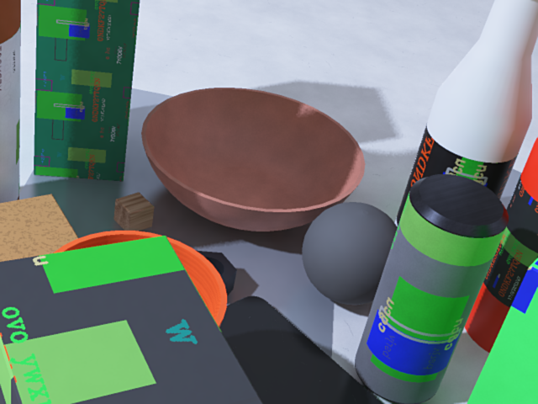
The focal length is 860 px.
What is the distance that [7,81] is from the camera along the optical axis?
474 mm

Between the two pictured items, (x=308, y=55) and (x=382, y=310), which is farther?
(x=308, y=55)

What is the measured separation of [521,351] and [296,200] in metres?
0.308

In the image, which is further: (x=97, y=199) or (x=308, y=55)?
(x=308, y=55)

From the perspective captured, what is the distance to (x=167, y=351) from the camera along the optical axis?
0.277 m

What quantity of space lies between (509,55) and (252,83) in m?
0.339

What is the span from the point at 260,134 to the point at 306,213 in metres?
0.138

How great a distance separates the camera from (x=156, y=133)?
0.637m

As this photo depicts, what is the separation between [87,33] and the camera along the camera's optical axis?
566 millimetres

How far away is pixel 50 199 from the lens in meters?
0.510

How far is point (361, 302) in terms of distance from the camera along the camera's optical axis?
55.1 centimetres

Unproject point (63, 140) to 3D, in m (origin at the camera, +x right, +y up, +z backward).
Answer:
(-0.146, 0.043, -0.613)

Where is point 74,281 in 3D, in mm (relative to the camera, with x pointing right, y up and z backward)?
(-67, -27, -296)

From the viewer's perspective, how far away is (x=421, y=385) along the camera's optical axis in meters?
0.496

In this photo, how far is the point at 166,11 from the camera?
896mm

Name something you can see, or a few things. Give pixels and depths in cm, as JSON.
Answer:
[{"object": "block", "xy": [134, 212], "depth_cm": 58.2}, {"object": "bowl", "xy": [251, 157], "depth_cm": 68.5}]

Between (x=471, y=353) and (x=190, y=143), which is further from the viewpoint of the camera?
(x=190, y=143)

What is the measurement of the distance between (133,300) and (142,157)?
385mm
